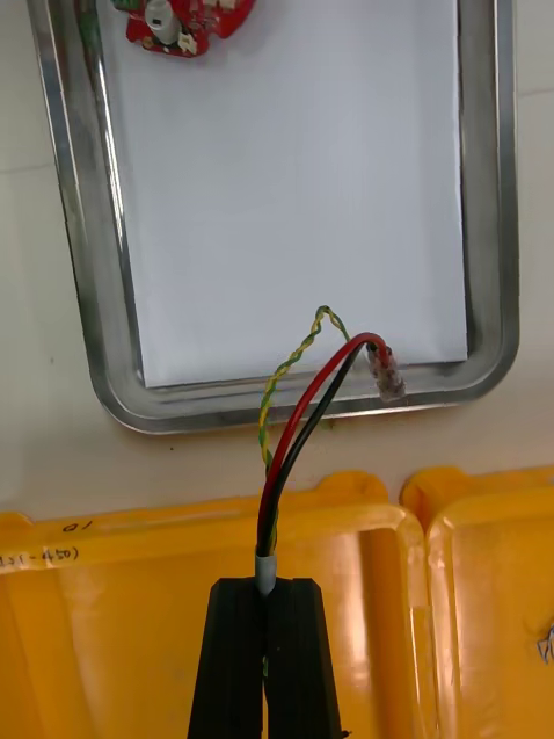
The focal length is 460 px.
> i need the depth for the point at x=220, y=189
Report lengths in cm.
28.2 cm or so.
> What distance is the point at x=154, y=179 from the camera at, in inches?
11.0 in from the camera.
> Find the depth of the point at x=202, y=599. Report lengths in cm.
Estimated at 33.0 cm.
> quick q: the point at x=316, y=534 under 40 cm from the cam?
Yes.
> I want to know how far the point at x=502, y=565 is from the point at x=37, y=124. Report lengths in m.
Somewhere around 0.430 m.
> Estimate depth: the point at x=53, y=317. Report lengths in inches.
The depth is 11.6 in.
